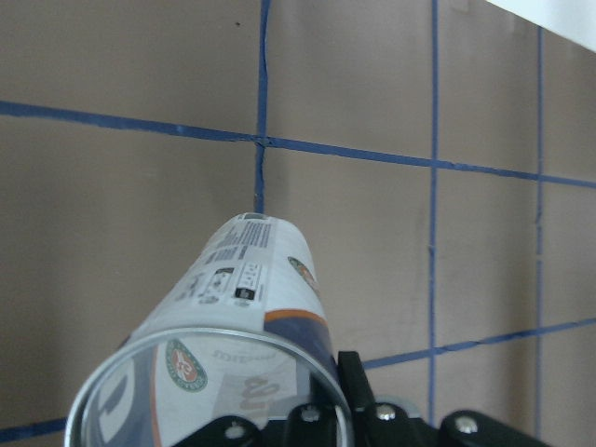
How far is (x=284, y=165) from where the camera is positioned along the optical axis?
43.1cm

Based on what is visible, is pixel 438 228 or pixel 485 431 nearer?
pixel 485 431

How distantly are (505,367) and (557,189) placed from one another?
0.965ft

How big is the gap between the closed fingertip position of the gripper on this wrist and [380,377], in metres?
0.370

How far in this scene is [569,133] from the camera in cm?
70.5

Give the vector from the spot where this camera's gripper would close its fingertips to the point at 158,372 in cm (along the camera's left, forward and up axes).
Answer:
(7.4, 2.6, -0.6)

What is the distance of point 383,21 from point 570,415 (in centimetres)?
69.9

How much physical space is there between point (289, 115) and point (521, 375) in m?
0.524

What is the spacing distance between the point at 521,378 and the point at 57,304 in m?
0.629

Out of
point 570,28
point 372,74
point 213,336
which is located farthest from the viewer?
point 570,28

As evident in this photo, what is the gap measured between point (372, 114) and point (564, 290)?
18.63 inches

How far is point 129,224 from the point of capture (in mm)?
356

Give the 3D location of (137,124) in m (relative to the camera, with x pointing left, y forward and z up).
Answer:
(0.137, 0.358, 0.082)

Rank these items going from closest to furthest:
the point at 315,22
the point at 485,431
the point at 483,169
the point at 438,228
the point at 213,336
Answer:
1. the point at 485,431
2. the point at 213,336
3. the point at 315,22
4. the point at 438,228
5. the point at 483,169

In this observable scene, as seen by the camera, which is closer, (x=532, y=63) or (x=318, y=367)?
(x=318, y=367)

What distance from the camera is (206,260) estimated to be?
18.2 centimetres

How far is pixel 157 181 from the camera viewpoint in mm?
367

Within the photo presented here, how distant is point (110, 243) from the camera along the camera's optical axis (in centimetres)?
34.9

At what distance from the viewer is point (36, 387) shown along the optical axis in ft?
1.063

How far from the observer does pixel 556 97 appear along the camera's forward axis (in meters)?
0.683

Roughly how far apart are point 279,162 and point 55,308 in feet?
0.759

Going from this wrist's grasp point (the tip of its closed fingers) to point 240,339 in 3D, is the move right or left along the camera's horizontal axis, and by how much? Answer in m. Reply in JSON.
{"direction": "left", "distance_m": 0.031}

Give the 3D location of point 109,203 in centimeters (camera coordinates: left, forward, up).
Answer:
(15.6, 34.8, 1.6)

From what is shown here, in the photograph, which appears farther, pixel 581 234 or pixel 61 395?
pixel 581 234

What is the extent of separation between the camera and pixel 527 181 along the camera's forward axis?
646 millimetres

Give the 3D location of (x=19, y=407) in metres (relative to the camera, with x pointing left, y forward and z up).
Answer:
(0.211, 0.318, -0.138)

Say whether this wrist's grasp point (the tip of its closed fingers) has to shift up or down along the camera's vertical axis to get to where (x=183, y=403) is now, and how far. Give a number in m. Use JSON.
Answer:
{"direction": "down", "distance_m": 0.019}
